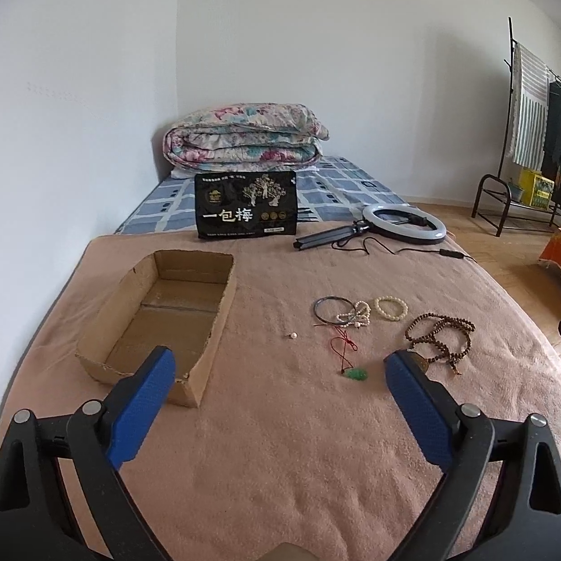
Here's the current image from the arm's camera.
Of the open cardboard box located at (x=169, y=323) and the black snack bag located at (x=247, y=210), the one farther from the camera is the black snack bag.
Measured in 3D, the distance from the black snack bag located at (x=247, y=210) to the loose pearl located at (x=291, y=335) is 33.6cm.
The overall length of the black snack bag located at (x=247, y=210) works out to 23.6cm.
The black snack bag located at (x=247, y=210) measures 15.2cm across.
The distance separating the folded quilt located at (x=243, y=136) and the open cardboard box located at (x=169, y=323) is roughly 98.8cm.
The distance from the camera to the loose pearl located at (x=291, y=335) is 39.3cm.
